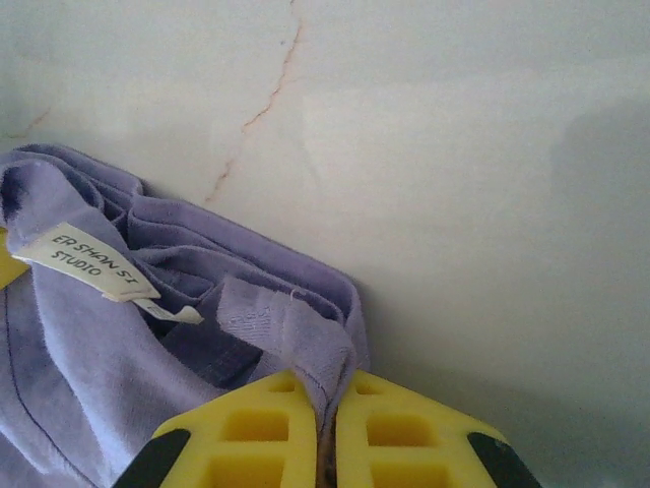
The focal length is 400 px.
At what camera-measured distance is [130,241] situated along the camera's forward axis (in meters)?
0.141

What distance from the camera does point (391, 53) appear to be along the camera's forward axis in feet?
0.285

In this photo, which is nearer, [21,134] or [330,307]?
[330,307]

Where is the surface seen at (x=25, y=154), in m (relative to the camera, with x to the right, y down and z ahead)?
(-0.127, -0.038, 0.169)

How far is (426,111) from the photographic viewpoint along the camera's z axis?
0.277 feet

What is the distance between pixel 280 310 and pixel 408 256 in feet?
0.107

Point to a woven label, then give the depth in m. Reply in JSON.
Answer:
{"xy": [89, 259], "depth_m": 0.120}

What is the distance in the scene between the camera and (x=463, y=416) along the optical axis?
6.9 centimetres

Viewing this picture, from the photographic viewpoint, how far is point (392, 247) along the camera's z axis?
0.308 feet

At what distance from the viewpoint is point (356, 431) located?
6.4 cm

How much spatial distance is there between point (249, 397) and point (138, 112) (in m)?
0.116

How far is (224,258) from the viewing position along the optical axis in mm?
119

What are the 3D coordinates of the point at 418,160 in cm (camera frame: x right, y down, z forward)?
(2.1, -1.8, 8.7)

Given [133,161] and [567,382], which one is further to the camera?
[133,161]

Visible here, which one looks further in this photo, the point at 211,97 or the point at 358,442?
the point at 211,97

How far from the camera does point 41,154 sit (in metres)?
0.178

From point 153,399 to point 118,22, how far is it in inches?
5.13

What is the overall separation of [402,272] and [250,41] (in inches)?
2.96
